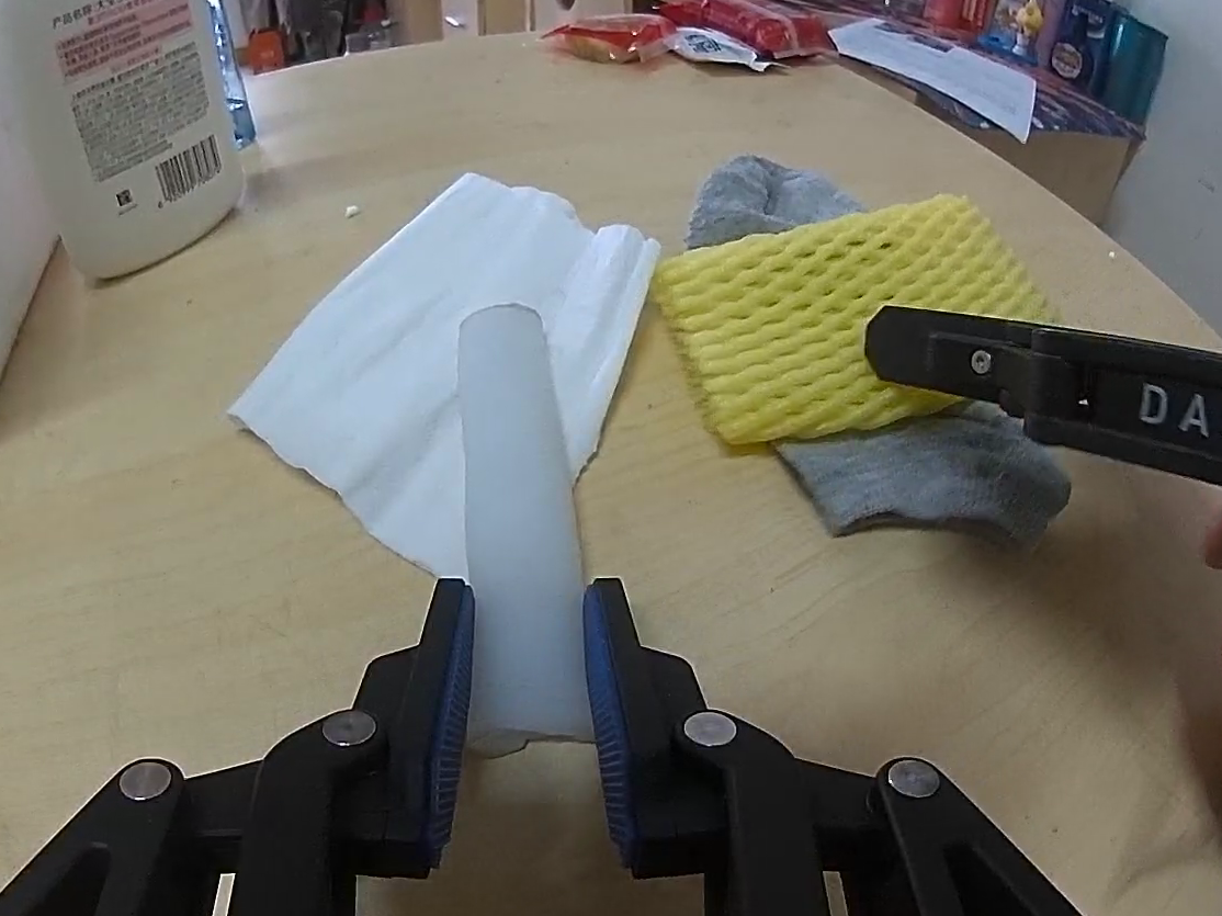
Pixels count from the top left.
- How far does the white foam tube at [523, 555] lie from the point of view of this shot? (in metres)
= 0.130
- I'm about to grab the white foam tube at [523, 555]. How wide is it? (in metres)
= 0.022
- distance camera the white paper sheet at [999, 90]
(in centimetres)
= 45.1
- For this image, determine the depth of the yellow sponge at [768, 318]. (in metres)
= 0.160
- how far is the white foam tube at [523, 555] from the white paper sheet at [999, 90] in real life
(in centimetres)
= 63.6
